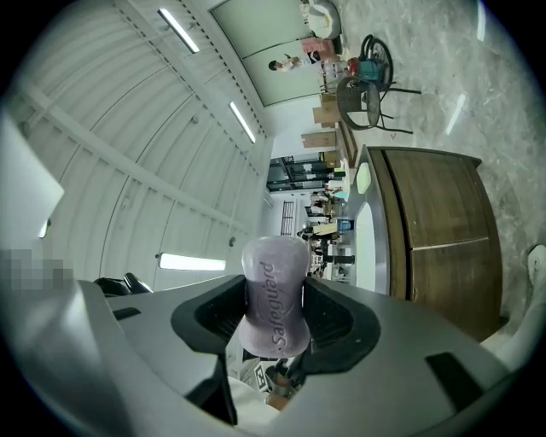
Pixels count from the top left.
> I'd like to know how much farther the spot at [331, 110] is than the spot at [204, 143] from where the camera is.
~1.01 m.
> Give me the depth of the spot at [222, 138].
~2.50 m.
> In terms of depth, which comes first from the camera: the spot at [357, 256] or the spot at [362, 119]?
The spot at [357, 256].
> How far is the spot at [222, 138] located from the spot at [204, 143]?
~0.58 m.
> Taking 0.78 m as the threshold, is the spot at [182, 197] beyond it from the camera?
Yes.
